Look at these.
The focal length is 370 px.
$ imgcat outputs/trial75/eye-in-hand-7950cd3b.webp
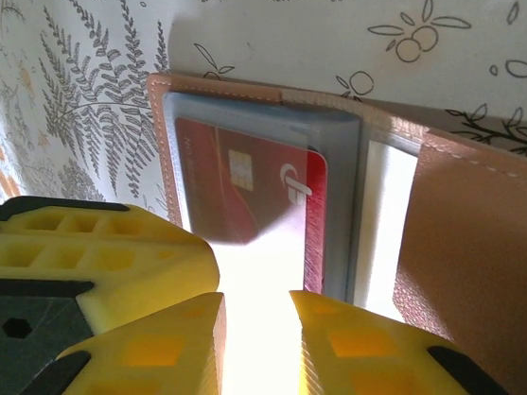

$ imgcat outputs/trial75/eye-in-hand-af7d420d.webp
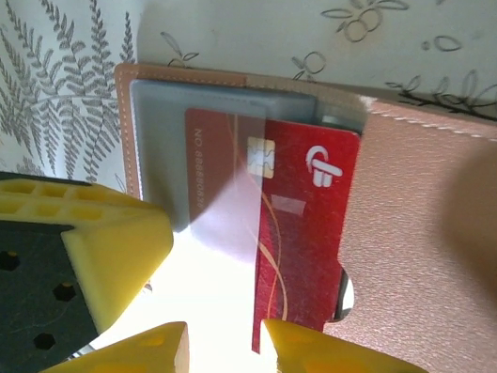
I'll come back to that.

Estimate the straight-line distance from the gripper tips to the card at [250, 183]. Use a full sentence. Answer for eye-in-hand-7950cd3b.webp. The Euclidean distance from the gripper fingertips to the card at [250, 183] is 3.4 cm.
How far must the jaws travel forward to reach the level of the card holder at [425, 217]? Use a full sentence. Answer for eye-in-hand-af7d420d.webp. The forward offset of the card holder at [425, 217] from the gripper's fingertips along the tool axis is 1.0 cm.
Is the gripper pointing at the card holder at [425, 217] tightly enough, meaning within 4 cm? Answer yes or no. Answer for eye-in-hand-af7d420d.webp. no
